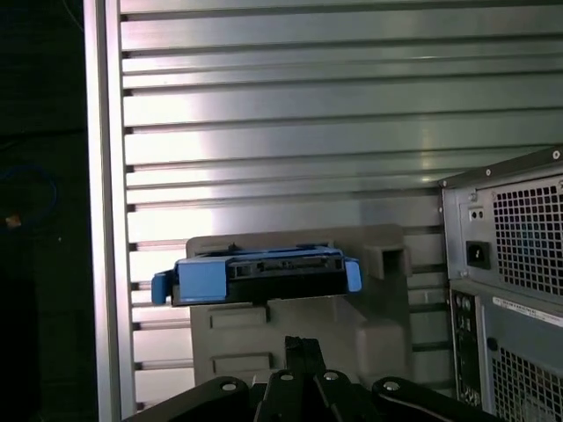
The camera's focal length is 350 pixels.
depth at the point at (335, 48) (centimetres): 36.2
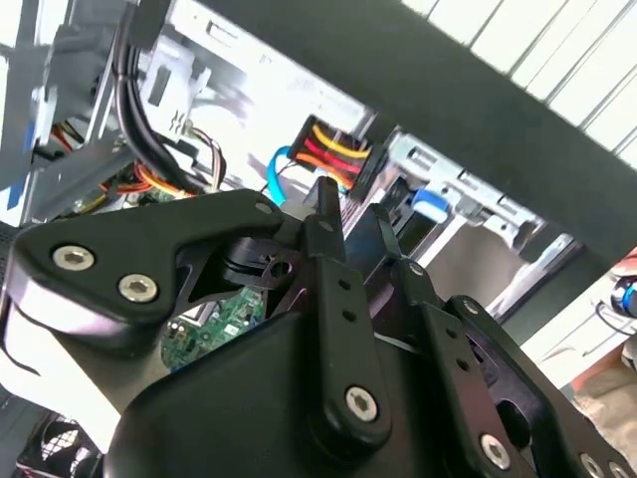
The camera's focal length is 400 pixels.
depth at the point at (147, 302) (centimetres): 6.8
